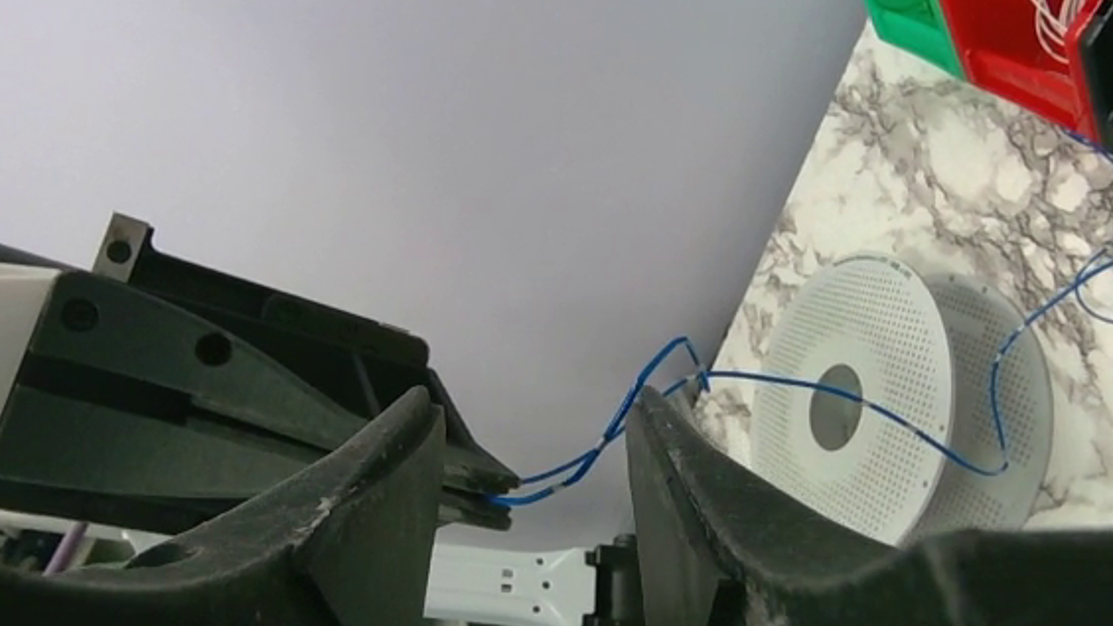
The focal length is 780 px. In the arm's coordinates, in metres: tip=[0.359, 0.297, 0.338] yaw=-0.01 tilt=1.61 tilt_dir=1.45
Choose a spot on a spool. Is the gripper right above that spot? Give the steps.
Spool: at (900, 340)
Spot straight below the gripper: right of the image
Error right in the image ~ -0.115 m
Error up in the image ~ 0.206 m
Image right, in the arm's axes = (cos(yaw), sin(yaw)) = (cos(-0.01), sin(-0.01)) = (1.000, -0.010)
Image up, in the arm's axes = (-sin(yaw), cos(yaw)) = (0.010, 1.000)
Move = error right * image right + error up * image up = -0.115 * (1.000, -0.010) + 0.206 * (0.010, 1.000) = (-0.113, 0.207) m
New position = tip + move = (0.359, 0.297) + (-0.113, 0.207) = (0.246, 0.504) m
Length of the move = sqrt((-0.113)**2 + 0.207**2) = 0.236 m
Lined up (within 0.02 m)? 0.236 >= 0.02, so no
